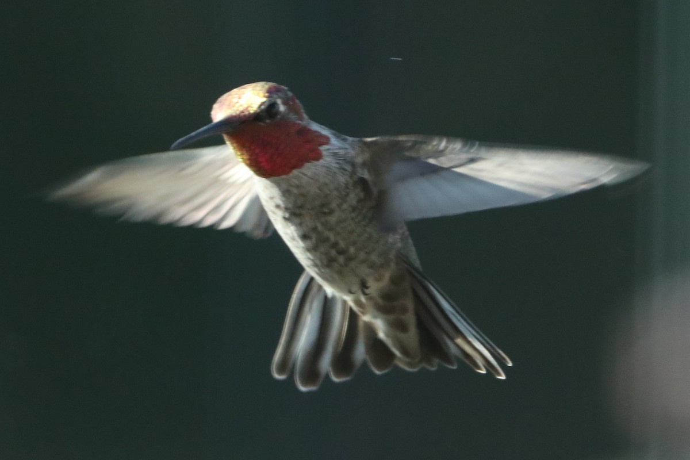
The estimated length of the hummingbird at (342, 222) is 10.8 cm.
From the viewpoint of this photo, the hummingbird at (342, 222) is 23.1 cm away.
